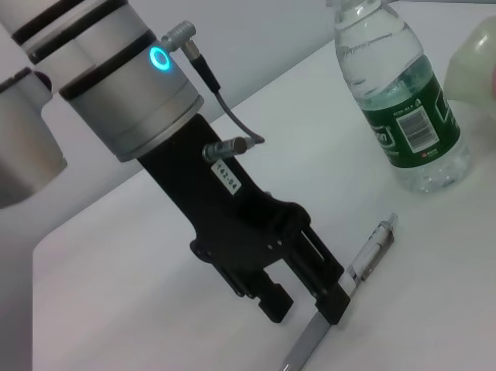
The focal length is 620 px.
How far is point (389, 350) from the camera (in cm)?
35.5
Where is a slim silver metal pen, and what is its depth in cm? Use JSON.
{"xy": [353, 282], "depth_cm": 41.1}
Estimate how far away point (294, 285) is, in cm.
44.9
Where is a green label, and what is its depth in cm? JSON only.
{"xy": [416, 131], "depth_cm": 43.2}
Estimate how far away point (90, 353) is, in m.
0.506
